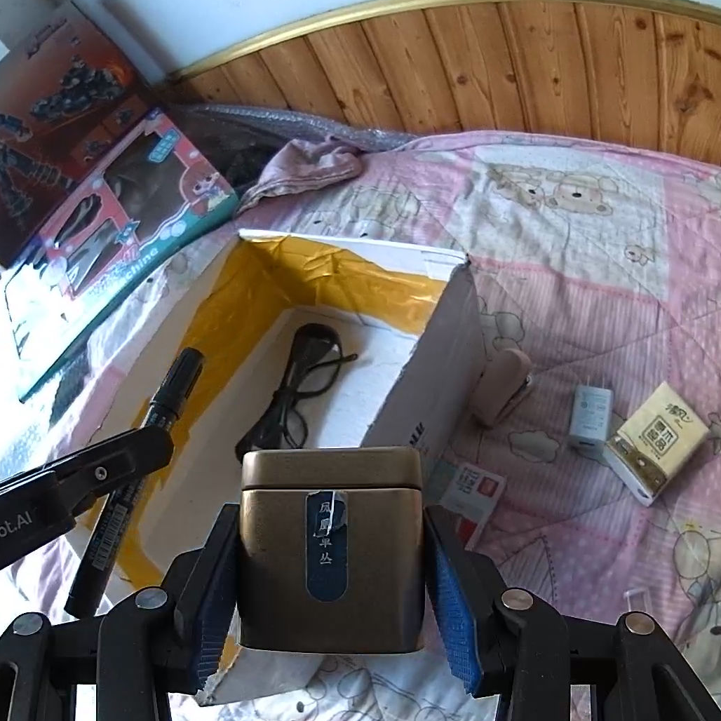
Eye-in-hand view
Query: If the aim is to nudge the red-and-white card at (469, 497) so it ends up further from the white charger, should the gripper contact the red-and-white card at (469, 497) on its right or left side from the camera's perspective?
Result: right
Query: If the white charger and the red-and-white card at (469, 497) were swept rightward together in the camera's view, which of the white charger or the red-and-white card at (469, 497) would be at the back, liable to be bumped from behind?
Result: the red-and-white card
Query: To tow the tissue pack closer to the centre of the photo, which side of it should the rope be tied to, right or left?
Result: left
Query: Turning the picture 90 degrees clockwise into portrait, which half would hold the tissue pack, the top or bottom?
Result: bottom
